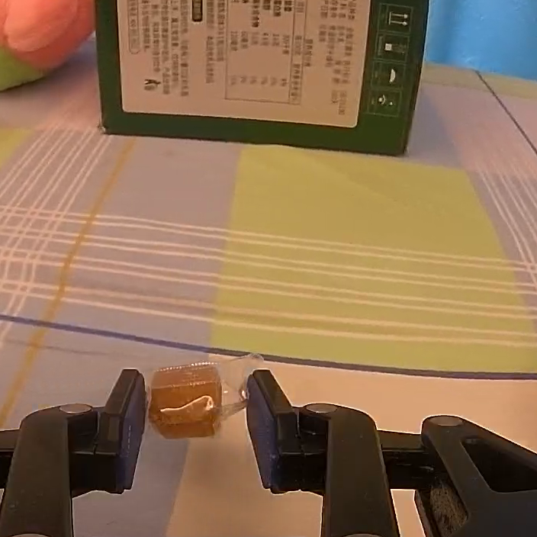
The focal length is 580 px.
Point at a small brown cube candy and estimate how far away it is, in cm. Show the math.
Position in the image: (186, 395)
Endpoints: (183, 366), (187, 438)
Apparent size = sqrt((187 - 183)^2 + (438 - 366)^2) = 72 px
True size: about 1.8 cm
Depth = focal length * true size / apparent size = 580 * 1.8 / 72 = 14.5 cm
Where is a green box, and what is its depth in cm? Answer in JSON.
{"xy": [249, 37], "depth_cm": 32.7}
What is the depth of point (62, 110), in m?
0.417
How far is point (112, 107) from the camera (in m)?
0.369
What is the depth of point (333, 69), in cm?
33.0
